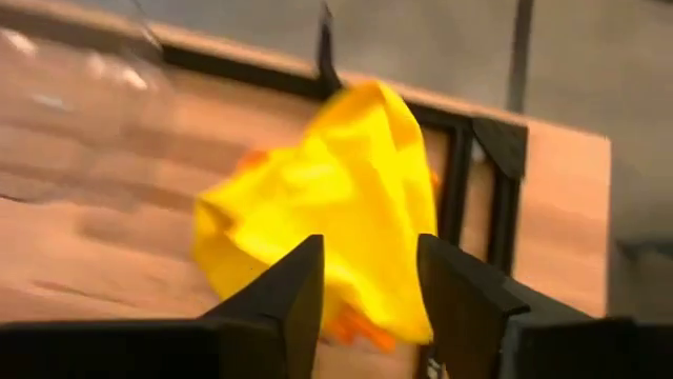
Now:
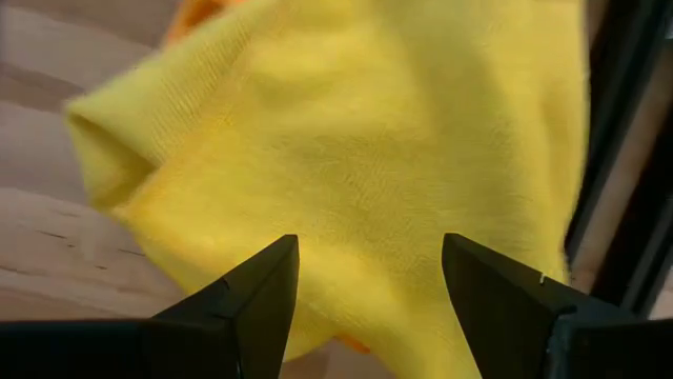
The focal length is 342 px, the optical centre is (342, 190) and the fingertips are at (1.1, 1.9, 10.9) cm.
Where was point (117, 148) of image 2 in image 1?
[217, 217]
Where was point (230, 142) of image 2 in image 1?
[271, 210]
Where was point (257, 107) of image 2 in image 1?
[283, 195]
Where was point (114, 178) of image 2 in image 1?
[213, 232]
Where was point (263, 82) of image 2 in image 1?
[286, 184]
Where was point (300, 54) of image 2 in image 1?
[303, 170]
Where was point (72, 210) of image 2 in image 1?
[169, 263]
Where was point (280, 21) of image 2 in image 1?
[294, 157]
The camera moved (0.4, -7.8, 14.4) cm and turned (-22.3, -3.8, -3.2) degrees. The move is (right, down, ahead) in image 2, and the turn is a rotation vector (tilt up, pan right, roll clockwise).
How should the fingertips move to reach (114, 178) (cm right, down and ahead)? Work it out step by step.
Match in image 1: (213, 232)
Lens distortion: small
Corrected for the turn = (213, 232) rotated by (22.3, 3.8, 3.2) degrees = (236, 90)
Shift in x = 236 - 114 = 122 px
Pixels from centre = 236 - 342 = -106 px
Depth = (focal length * move right - pixels from centre * move ahead) / shift = (342 * 0.4 - (-106) * 14.4) / 122 = (136.8 - (-1526.4)) / 122 = 1663.2 / 122 = 13.6 cm
Right of the camera: about -9.2 cm
Down from the camera: about -0.5 cm
Offset = (right, down, depth) - fingertips = (-9.2, -0.5, 13.6) - (1.1, 1.9, 10.9) = (-10.3, -2.4, 2.7) cm
Between the fingers? no
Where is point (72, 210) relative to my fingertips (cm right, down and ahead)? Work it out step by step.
Match in image 1: (169, 263)
Lens distortion: small
Corrected for the turn = (169, 263) rotated by (22.3, 3.8, 3.2) degrees = (197, 119)
Shift in x = 197 - 72 = 125 px
Pixels from centre = 197 - 342 = -145 px
Depth = (focal length * move right - pixels from centre * move ahead) / shift = (342 * 0.4 - (-145) * 14.4) / 125 = (136.8 - (-2088)) / 125 = 2224.8 / 125 = 17.8 cm
Right of the camera: about -14.3 cm
Down from the camera: about 1.0 cm
Offset = (right, down, depth) - fingertips = (-14.3, 1.0, 17.8) - (1.1, 1.9, 10.9) = (-15.4, -0.9, 6.9) cm
Between the fingers? no
